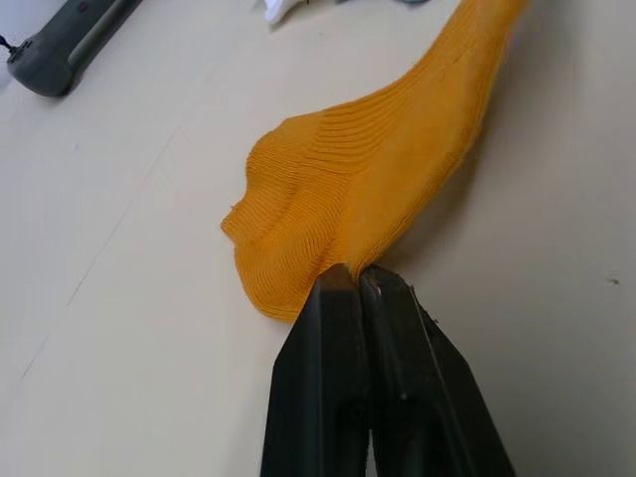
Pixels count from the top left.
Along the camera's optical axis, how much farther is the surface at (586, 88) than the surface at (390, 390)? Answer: About 2.2 inches.
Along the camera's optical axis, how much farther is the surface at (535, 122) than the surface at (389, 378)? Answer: About 2.2 inches.
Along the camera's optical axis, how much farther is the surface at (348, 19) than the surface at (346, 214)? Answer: About 3.4 inches.
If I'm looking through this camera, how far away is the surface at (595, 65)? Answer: About 4.7 inches.
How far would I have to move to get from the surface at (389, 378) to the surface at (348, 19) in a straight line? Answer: About 7.8 inches.
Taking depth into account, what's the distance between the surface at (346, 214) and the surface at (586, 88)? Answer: About 3.2 inches.
